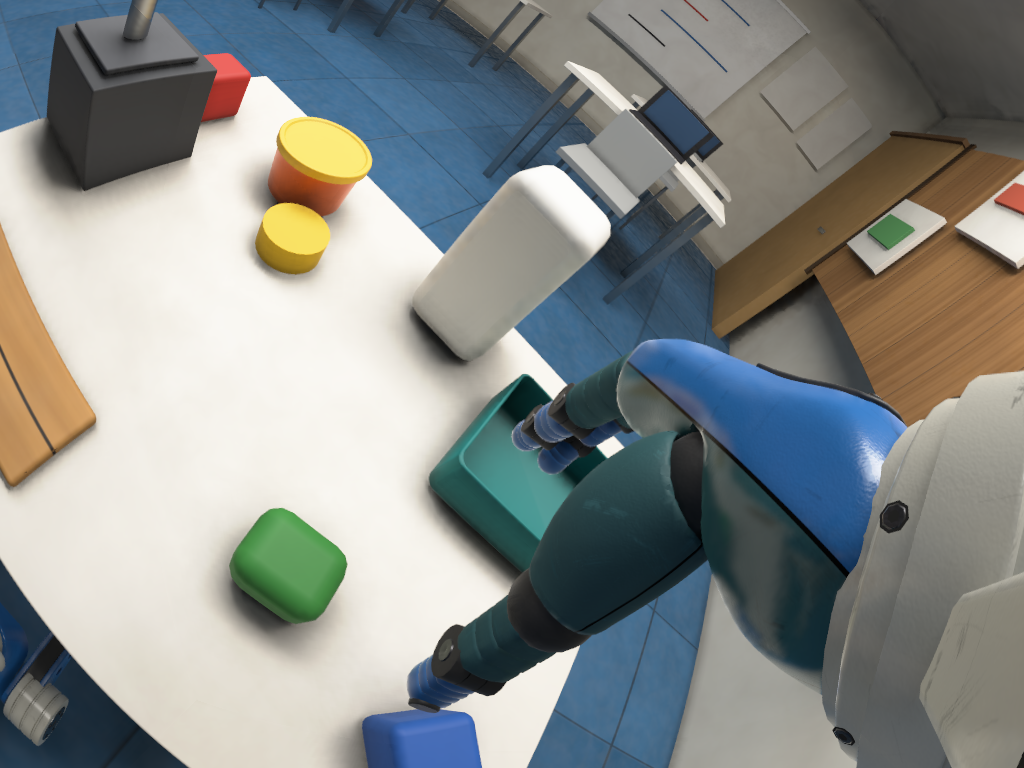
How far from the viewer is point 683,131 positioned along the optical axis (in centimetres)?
202.5

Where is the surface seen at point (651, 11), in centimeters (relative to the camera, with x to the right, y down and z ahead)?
(137.0, -365.9, 343.0)

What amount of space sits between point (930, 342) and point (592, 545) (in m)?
1.946

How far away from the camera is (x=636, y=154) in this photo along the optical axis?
5.901 feet

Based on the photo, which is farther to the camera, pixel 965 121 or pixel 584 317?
pixel 965 121

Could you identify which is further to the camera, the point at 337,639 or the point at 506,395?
the point at 506,395

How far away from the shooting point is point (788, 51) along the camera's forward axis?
314.8cm

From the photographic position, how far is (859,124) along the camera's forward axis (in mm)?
3148

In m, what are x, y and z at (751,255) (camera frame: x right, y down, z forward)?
(2.243, -1.203, 3.876)

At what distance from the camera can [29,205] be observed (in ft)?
0.692

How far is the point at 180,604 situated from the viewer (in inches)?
7.82

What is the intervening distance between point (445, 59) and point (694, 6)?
8.480 ft

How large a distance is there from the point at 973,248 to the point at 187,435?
8.305ft

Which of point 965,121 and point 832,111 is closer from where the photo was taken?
point 965,121

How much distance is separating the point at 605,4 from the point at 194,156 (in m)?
4.975

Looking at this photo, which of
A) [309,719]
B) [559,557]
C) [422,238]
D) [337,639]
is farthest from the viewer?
[422,238]

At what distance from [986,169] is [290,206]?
3.179 m

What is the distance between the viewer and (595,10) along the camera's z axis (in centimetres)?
362.6

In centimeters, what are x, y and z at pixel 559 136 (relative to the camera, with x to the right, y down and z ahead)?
(38.8, -202.3, 344.6)

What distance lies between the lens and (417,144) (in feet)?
6.400

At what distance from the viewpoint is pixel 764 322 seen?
3200 millimetres

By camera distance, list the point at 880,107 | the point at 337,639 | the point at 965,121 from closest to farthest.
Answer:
the point at 337,639 → the point at 965,121 → the point at 880,107

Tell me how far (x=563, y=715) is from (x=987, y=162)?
334.5cm
